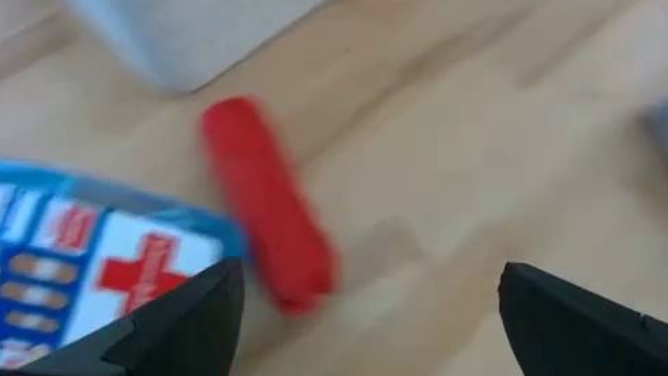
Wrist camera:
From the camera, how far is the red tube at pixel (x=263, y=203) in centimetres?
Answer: 22.2
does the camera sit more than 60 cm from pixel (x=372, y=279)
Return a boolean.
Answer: False
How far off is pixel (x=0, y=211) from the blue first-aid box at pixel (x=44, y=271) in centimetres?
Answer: 3.4
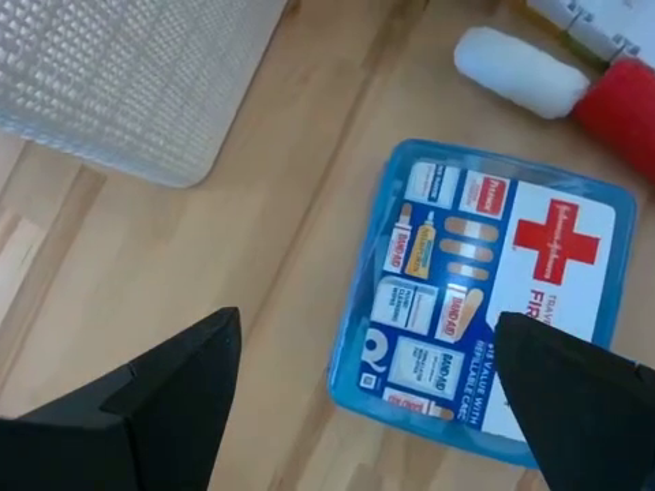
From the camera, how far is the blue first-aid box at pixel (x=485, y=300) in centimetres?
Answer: 23.2
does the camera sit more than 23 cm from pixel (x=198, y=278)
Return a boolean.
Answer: True
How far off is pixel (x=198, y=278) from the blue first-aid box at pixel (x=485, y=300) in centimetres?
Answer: 18.2
